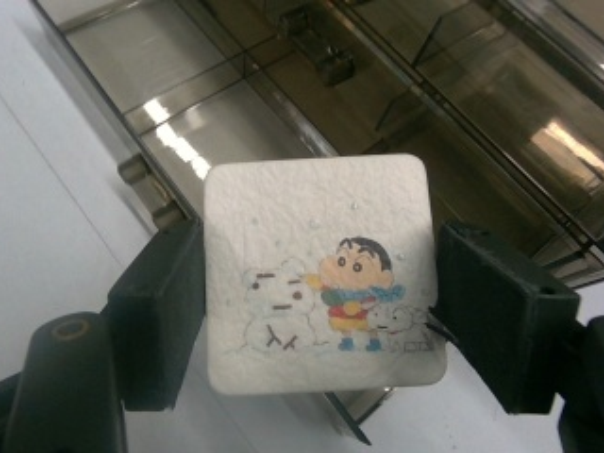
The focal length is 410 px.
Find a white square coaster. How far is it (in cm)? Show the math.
Pixel: (319, 248)
Edge pixels: (317, 158), (328, 390)
Span in the image = sqrt((328 - 317)^2 + (390 - 158)^2) = 232 px
True span: about 4.9 cm
Distance from the camera = focal length * true span / span in the image = 410 * 4.9 / 232 = 8.7 cm
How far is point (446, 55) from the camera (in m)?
0.12
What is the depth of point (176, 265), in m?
0.07
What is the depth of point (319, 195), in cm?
8.9
